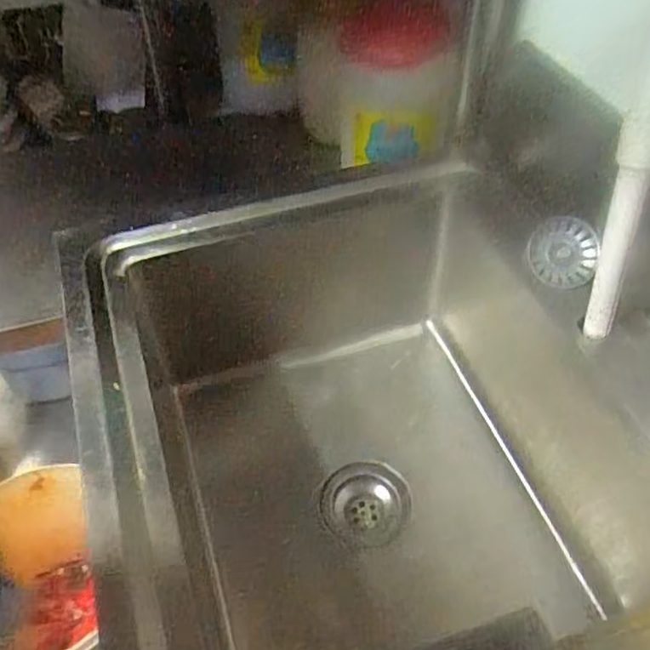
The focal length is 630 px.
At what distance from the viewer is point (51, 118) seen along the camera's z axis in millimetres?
1225

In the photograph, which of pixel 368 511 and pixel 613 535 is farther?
pixel 368 511

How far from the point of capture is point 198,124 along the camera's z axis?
1.18 metres

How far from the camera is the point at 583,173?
854mm

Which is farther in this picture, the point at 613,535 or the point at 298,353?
the point at 298,353

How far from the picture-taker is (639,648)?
0.45 meters

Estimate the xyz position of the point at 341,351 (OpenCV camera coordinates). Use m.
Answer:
(0.025, 0.040, 0.935)

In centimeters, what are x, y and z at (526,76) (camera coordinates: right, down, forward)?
(25.7, -31.7, 80.3)

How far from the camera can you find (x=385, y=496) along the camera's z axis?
2.622 ft

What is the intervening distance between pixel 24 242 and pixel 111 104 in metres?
0.30

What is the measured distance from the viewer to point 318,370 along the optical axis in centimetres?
91.4

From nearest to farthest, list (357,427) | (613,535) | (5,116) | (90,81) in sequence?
(613,535)
(357,427)
(90,81)
(5,116)

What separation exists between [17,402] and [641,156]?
1.24 m

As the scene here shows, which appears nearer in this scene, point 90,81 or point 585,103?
point 585,103

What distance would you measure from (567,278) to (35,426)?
1114 mm

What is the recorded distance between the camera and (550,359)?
844mm

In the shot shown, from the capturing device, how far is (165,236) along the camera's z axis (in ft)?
2.50

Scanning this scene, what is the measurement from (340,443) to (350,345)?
14.8cm

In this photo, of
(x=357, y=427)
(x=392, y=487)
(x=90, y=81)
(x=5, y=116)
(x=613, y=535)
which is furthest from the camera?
(x=5, y=116)

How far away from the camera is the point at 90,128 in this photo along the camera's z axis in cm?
123.7

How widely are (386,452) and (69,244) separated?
1.604ft

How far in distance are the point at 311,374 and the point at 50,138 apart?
76.7 cm

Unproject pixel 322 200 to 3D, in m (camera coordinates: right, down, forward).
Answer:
(-0.004, -0.159, 0.803)
